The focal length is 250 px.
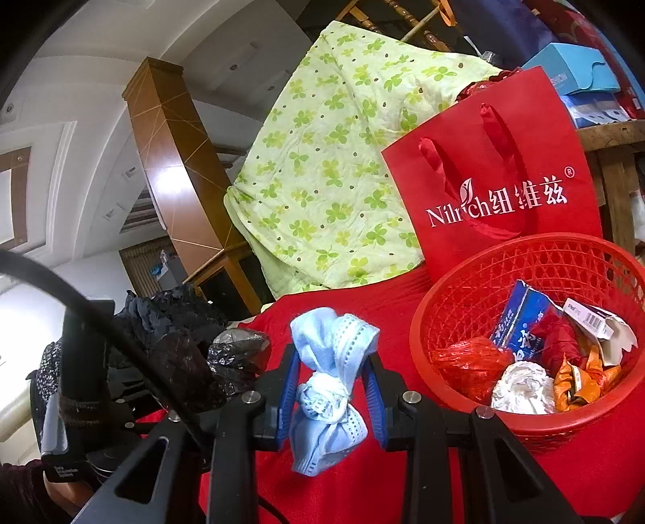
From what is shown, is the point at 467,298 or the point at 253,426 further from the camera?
the point at 467,298

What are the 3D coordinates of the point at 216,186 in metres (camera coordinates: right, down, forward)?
(-0.680, -0.597, 1.335)

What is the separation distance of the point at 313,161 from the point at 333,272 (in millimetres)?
571

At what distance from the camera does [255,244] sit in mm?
1342

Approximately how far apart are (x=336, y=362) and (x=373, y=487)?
0.690ft

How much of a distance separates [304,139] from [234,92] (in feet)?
7.776

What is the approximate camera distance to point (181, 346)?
0.144 m

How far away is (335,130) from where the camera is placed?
40.83 inches

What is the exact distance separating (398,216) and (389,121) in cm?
42.8

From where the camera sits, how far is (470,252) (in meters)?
0.357

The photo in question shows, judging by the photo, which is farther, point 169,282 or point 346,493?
point 169,282

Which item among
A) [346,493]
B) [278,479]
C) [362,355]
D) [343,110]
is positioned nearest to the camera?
[362,355]

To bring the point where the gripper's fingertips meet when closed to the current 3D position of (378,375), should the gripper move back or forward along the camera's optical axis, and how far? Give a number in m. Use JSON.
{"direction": "back", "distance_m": 0.038}

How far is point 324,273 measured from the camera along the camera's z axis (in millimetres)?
1089

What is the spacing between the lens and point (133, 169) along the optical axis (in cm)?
220.8

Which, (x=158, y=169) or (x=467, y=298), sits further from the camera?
(x=158, y=169)

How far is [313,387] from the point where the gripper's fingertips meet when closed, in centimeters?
3.0

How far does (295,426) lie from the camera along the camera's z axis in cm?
9.4

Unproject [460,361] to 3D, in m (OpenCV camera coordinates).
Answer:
(0.105, 0.061, 0.167)

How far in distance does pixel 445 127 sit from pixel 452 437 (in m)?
0.377

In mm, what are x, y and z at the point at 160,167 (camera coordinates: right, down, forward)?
(-1057, -740, 1179)

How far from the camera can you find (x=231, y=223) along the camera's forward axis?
1.350m

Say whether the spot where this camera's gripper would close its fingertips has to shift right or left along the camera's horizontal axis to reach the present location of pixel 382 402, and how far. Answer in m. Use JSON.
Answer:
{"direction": "right", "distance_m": 0.018}

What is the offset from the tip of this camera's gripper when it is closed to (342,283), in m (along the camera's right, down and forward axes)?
(0.064, -0.037, 0.920)

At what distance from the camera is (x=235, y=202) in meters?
1.308

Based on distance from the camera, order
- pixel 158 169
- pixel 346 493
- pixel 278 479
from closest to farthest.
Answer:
1. pixel 346 493
2. pixel 278 479
3. pixel 158 169

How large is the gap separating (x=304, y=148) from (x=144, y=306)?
1.056 metres
